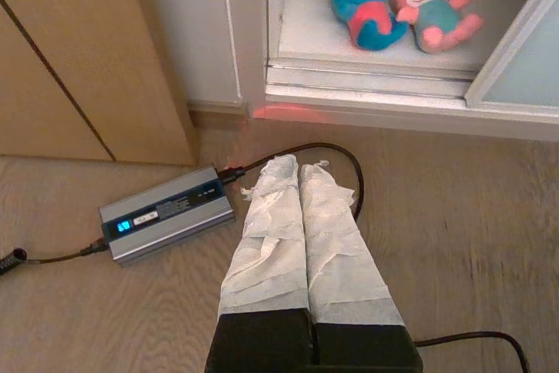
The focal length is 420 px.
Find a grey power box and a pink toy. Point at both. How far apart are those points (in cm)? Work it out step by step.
Grey power box: at (167, 213), depth ≈ 72.6 cm
Pink toy: at (424, 6), depth ≈ 77.8 cm
Difference across the image ≈ 61.1 cm
Depth difference = 77.8 - 72.6 = 5.2 cm
Distance = sqrt(difference across the image^2 + depth difference^2) = sqrt(61.1^2 + 5.2^2) = 61.3 cm
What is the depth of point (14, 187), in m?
0.813
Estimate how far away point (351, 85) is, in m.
0.802
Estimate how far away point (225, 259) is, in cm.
73.6
